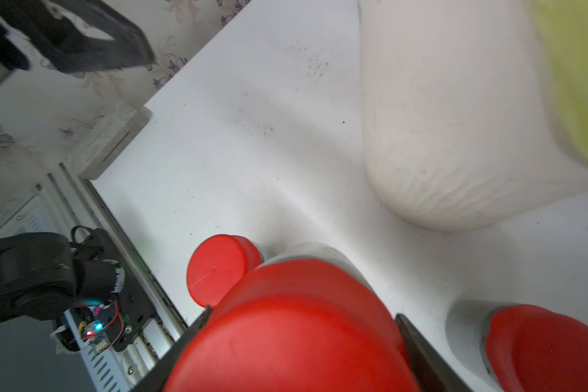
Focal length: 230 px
If the end effector should aim straight at the red cap at column 552, row 361, what in-plane move is needed? (in inches) Round it. Right by 7 in, then down by 3 in
If the gripper moves 0.6 in in the direction it points, is it still short of the red cap at column 552, row 361, or not? Yes
